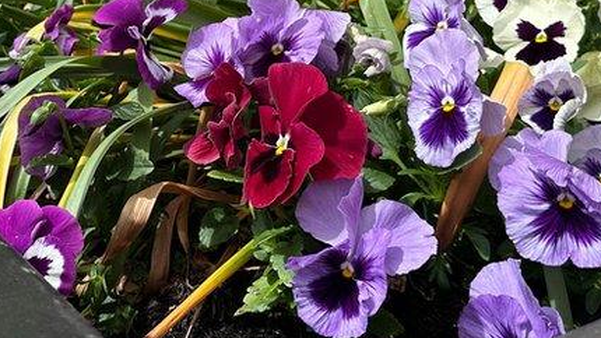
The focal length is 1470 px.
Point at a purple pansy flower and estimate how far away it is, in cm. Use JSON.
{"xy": [352, 256], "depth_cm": 68.7}
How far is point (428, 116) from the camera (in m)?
0.723
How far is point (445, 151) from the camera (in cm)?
70.9
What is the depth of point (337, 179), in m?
0.703
